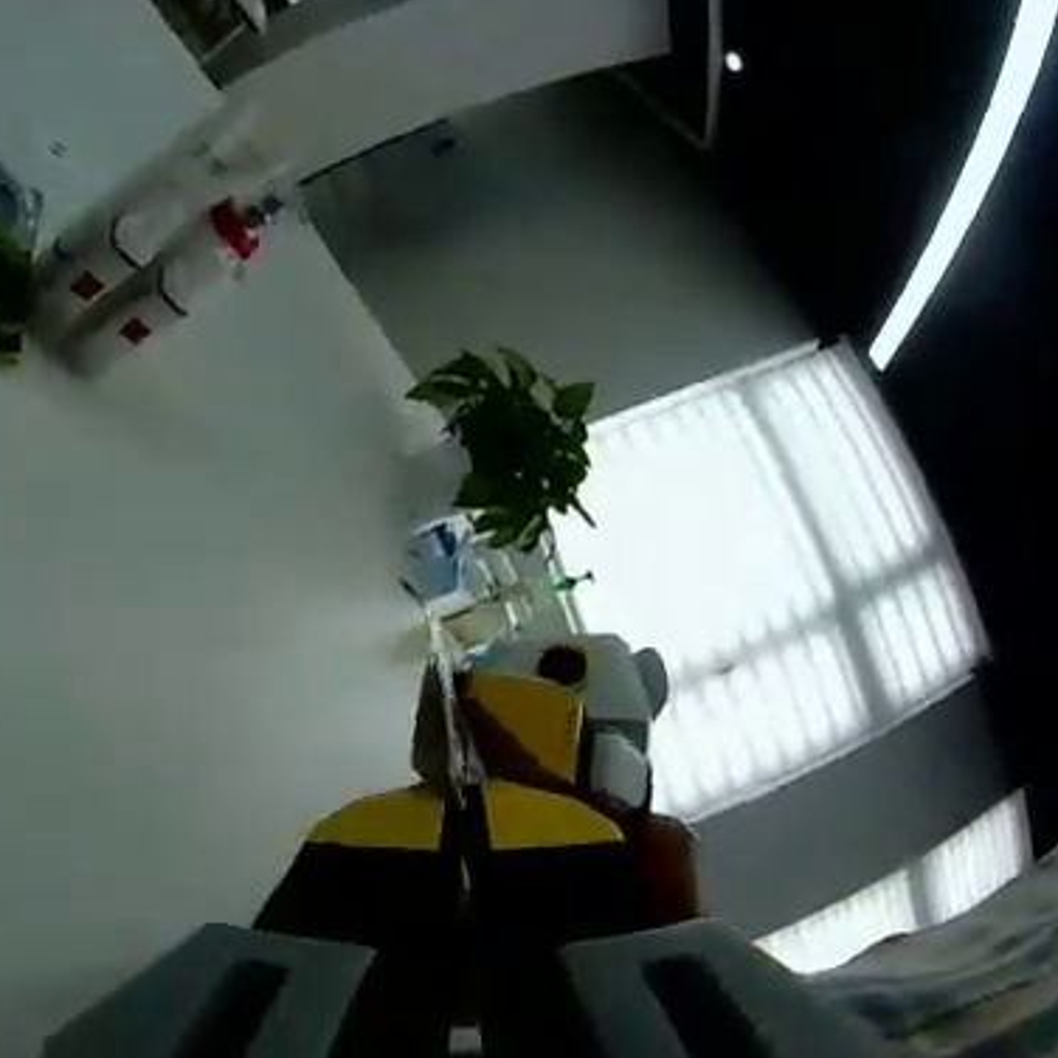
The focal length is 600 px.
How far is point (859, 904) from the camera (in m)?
1.722
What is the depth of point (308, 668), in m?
0.465
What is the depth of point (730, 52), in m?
1.983
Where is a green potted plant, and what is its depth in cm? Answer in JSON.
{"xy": [510, 440], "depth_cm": 103.0}
